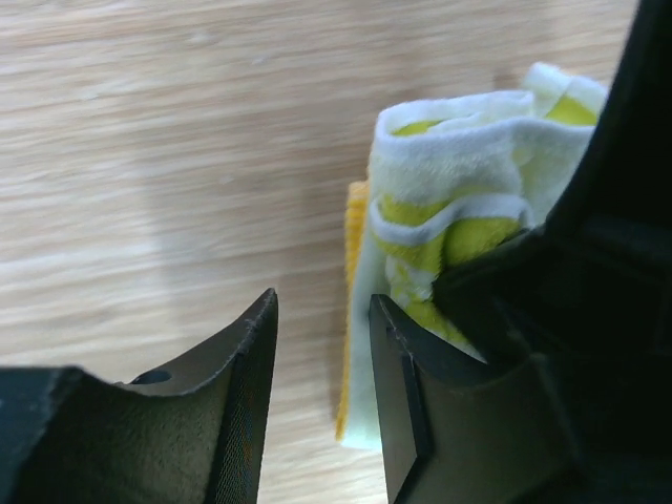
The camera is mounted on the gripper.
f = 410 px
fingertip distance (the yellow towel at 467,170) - 70 mm
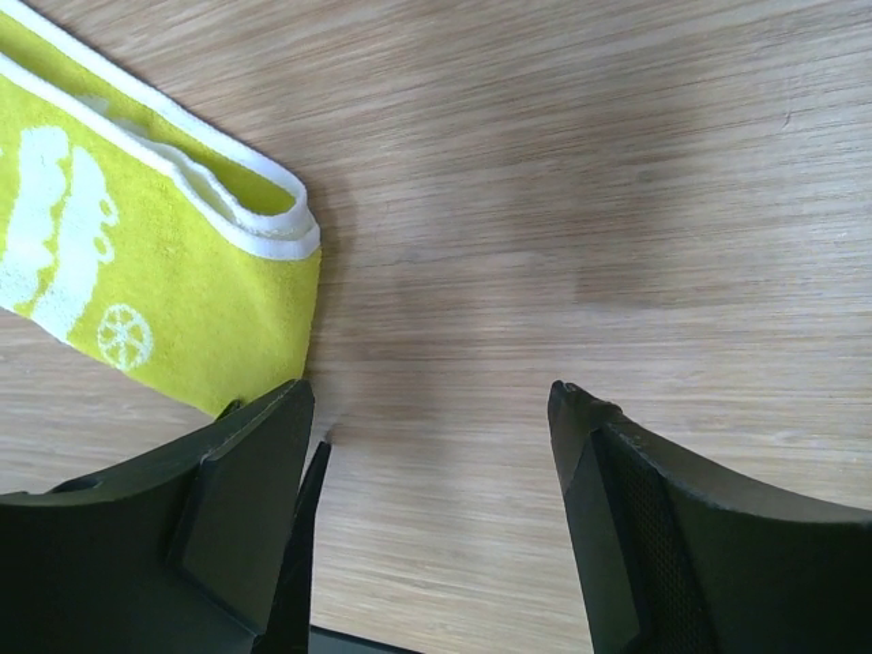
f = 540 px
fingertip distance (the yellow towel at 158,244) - 134 mm
